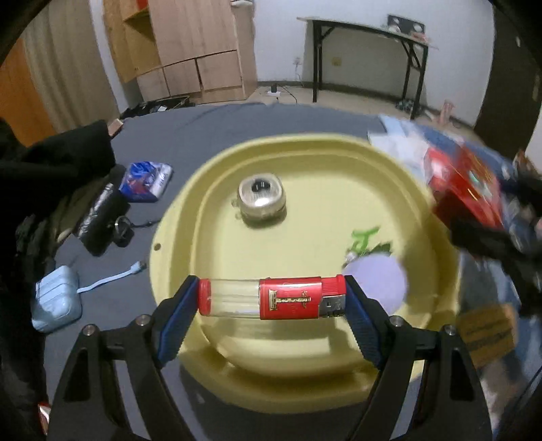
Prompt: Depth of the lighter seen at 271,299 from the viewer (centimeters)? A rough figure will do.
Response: 10 centimeters

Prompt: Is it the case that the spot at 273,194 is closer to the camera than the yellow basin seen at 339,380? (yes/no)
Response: no

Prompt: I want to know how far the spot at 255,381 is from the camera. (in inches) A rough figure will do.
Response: 4 inches

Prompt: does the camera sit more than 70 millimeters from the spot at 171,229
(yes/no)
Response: yes

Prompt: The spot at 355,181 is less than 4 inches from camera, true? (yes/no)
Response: no

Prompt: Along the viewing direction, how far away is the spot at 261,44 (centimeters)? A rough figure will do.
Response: 141 centimeters

